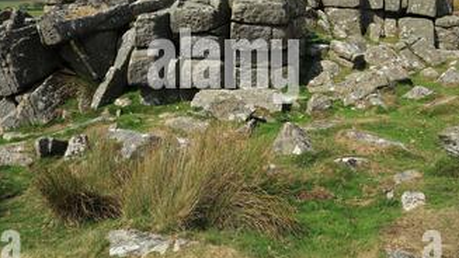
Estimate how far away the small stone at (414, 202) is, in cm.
792.6
